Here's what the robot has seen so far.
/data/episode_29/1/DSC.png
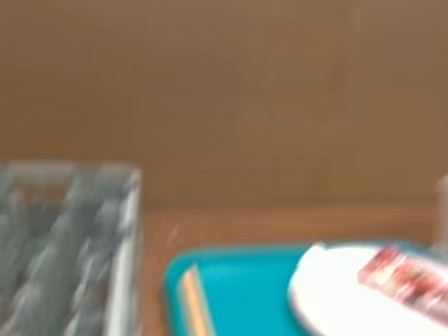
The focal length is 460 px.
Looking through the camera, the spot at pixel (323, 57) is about 62 cm away.
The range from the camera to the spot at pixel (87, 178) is 47 cm.
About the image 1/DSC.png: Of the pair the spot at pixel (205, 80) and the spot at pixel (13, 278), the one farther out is the spot at pixel (205, 80).
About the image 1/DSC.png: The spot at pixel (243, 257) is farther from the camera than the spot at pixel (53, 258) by 9 cm.
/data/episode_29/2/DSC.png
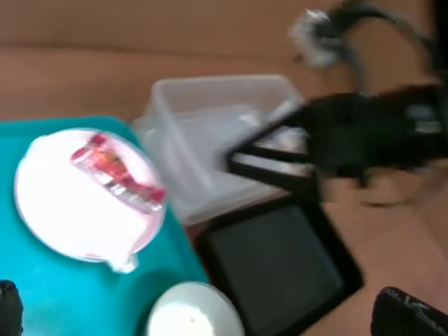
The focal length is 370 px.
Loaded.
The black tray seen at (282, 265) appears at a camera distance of 59 cm.
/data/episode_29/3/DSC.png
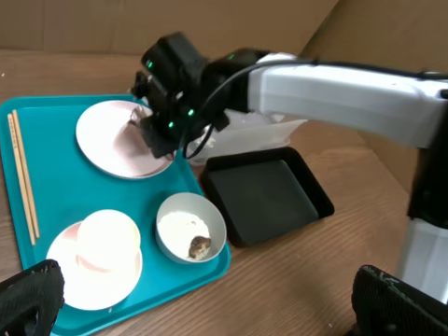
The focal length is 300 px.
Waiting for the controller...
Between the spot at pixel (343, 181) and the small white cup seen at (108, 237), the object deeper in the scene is the spot at pixel (343, 181).
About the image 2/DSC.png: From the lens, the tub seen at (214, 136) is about 66 cm away.
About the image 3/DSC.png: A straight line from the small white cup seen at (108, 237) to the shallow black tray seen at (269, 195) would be 38 cm long.
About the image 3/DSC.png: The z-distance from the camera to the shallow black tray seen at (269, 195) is 67 cm.
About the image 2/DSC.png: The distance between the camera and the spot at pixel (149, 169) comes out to 52 cm.
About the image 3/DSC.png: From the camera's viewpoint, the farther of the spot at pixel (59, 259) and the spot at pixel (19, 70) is the spot at pixel (19, 70).
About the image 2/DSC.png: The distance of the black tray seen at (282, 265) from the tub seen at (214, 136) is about 25 cm.
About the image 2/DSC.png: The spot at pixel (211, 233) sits 54 cm from the camera.
